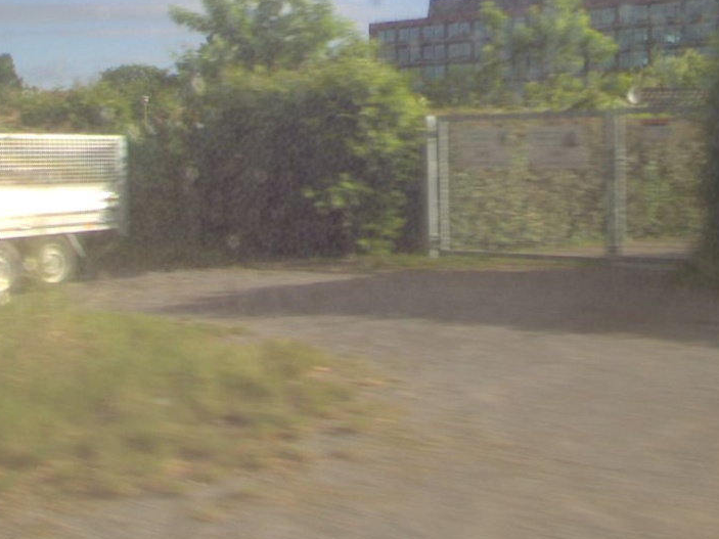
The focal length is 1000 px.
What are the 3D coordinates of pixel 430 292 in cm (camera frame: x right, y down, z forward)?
(58, 17, 843)

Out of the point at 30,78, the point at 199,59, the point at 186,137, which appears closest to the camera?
the point at 186,137

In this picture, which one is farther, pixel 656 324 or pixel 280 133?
pixel 280 133

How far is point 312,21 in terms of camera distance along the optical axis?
1400 cm

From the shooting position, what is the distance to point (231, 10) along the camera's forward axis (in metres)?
13.7

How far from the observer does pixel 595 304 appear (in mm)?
7838

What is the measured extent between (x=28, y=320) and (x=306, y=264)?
4.00m

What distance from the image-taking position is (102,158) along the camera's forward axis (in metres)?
10.5

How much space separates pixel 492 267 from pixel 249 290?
248 cm

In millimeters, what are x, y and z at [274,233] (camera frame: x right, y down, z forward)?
(-987, -399, 11591)

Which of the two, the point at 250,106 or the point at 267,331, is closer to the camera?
the point at 267,331

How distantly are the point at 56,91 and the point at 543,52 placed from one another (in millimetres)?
6923

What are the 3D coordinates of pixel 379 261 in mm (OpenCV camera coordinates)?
(205, -88, 10408)

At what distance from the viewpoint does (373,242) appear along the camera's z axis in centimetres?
1090

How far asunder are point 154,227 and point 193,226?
1.91ft

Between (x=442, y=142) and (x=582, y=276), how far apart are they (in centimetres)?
241

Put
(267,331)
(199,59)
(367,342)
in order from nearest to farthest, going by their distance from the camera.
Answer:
(367,342)
(267,331)
(199,59)

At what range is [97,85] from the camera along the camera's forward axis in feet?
41.6

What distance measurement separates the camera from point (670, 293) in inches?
329

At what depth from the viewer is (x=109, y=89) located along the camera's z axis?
12790 mm

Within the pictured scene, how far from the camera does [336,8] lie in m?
13.8

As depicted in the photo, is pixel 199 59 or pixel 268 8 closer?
pixel 268 8

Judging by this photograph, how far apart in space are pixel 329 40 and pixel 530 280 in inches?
236
